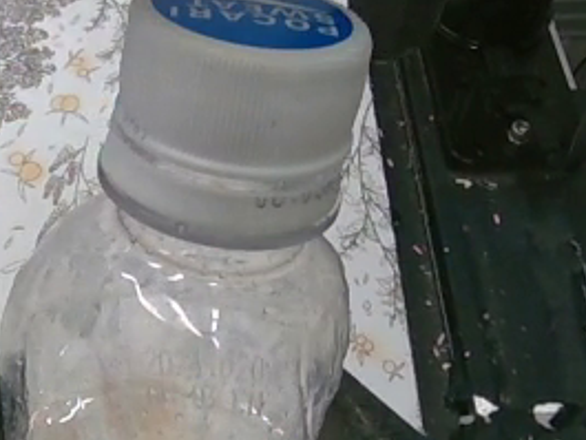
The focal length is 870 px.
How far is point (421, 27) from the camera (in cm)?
10.5
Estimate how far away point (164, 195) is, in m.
0.105
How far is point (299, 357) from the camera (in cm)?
11.7
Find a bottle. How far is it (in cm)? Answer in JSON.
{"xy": [175, 326], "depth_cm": 11.3}
